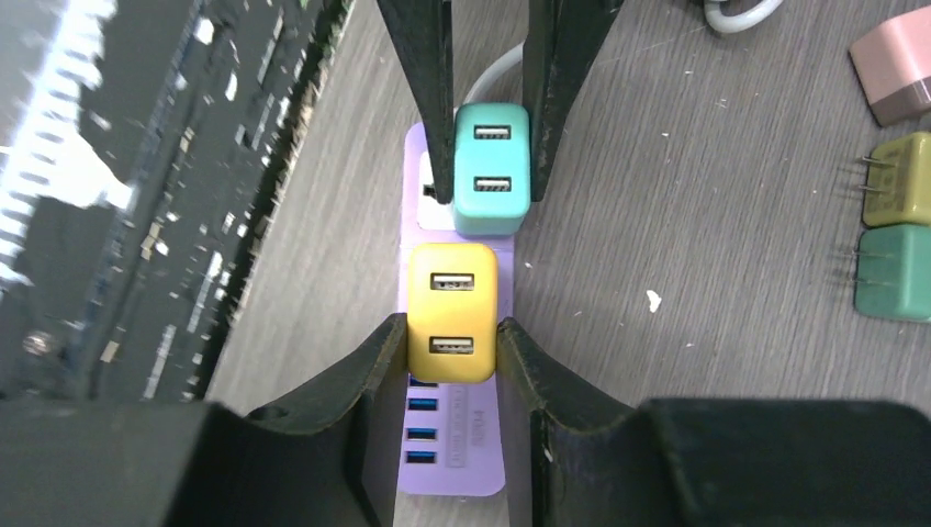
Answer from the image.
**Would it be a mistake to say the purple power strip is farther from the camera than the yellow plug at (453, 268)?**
no

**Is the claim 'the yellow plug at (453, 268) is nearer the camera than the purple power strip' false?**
no

